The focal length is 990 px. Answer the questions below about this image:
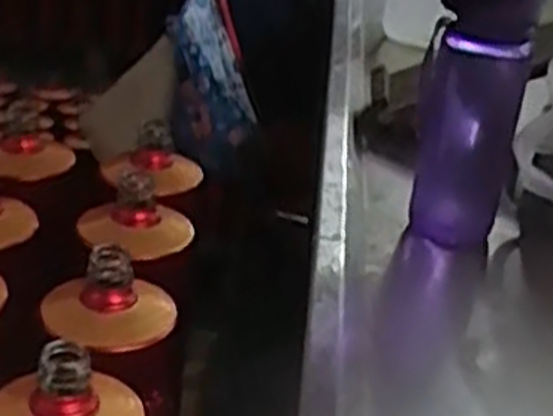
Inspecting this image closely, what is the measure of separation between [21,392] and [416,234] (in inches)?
16.54

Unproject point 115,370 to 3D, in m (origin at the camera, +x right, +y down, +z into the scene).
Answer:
(-0.090, 0.091, 0.553)

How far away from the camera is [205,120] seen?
4.572 ft

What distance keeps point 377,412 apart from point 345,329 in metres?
0.077

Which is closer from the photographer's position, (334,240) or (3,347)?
(3,347)

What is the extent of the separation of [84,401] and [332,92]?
0.659 m

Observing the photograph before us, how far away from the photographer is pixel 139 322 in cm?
57.2

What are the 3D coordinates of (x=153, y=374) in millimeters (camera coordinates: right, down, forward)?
(-73, 99, 589)

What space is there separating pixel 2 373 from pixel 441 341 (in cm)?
33.2

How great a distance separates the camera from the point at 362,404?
620 millimetres

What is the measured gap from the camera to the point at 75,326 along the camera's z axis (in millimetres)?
575

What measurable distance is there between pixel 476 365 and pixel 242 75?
806 millimetres

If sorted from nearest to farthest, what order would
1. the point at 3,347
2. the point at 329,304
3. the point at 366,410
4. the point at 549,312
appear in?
the point at 3,347
the point at 366,410
the point at 329,304
the point at 549,312

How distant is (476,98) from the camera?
770 millimetres

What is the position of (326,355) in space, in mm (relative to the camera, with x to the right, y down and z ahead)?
(32, 95, 643)

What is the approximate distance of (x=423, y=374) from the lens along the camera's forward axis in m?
0.692

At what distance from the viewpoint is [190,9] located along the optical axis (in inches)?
52.65

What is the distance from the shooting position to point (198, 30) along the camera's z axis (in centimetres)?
137.3

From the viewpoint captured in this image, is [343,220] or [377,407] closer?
[377,407]

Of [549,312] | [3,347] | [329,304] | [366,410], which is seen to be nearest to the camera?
[3,347]

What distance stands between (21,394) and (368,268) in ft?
1.136

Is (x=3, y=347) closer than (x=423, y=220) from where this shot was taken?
Yes

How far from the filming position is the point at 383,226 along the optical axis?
0.863m
